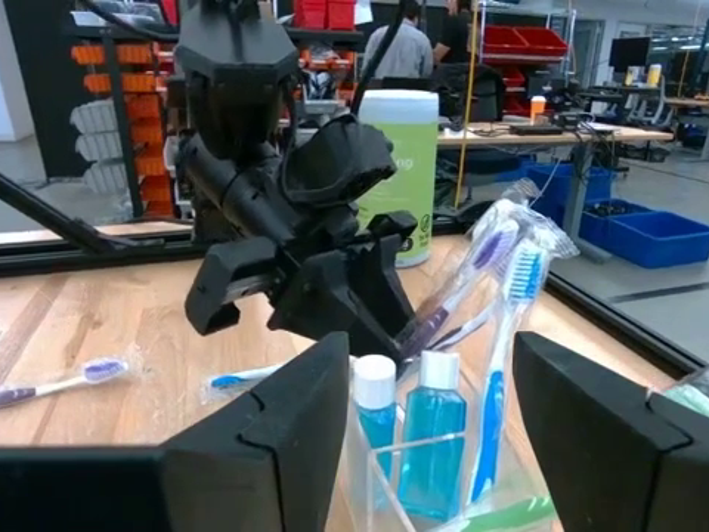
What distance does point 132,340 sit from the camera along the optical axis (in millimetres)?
461

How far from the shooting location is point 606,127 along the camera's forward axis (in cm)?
264.2

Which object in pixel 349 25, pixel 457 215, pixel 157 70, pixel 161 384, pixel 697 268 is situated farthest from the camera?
pixel 697 268

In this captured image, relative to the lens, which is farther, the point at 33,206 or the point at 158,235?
the point at 158,235

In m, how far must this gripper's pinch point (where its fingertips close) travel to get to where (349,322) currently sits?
0.17

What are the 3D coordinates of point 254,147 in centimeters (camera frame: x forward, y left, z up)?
(31.4, 6.4, 7.7)

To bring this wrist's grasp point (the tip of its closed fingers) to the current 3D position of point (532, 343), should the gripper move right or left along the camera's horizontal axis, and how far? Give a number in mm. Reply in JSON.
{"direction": "right", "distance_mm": 19}

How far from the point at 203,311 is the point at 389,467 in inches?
4.79

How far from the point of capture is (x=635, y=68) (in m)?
4.55

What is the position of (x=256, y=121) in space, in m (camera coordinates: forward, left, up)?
(0.297, 0.059, 0.088)

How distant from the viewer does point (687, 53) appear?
4784 millimetres

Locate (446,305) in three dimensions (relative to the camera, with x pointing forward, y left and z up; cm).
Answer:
(26.8, -5.2, -2.2)

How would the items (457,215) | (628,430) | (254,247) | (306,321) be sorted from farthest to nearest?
(457,215) > (306,321) > (254,247) > (628,430)

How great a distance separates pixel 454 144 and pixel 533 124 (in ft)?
2.12

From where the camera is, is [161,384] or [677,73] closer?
[161,384]

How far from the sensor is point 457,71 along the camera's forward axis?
9.411 feet

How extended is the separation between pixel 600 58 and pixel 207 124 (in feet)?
18.70

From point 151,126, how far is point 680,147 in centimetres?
569.1

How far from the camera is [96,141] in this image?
2450mm

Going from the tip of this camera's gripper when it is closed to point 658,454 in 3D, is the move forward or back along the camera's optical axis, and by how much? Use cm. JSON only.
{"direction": "back", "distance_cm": 5.2}

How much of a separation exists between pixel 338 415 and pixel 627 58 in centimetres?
562.7

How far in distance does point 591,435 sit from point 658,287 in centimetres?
281.4

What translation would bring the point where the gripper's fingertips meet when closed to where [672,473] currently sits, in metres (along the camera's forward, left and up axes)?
(-0.055, -0.020, -0.005)

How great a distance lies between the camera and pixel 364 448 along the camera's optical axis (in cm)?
24.9

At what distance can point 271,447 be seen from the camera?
59 millimetres

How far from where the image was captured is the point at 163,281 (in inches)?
23.06

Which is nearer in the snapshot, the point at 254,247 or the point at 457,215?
the point at 254,247
